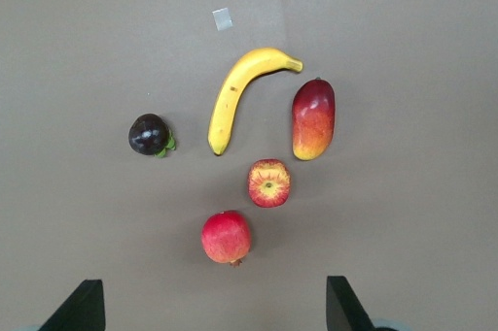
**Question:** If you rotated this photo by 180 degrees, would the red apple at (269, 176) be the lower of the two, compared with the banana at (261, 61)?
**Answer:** no

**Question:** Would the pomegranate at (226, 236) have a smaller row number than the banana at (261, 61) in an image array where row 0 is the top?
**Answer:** no

